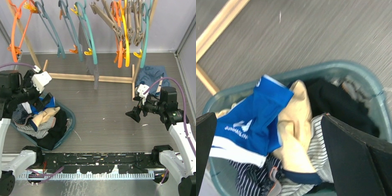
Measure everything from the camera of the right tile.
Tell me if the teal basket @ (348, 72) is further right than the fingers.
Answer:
yes
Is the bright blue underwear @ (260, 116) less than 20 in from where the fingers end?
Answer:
yes
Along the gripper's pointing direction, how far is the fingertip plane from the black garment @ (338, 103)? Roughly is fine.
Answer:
about 10 cm
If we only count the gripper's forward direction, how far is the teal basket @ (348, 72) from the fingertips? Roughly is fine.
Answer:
about 16 cm
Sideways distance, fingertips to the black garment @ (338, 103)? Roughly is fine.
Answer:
11 cm right
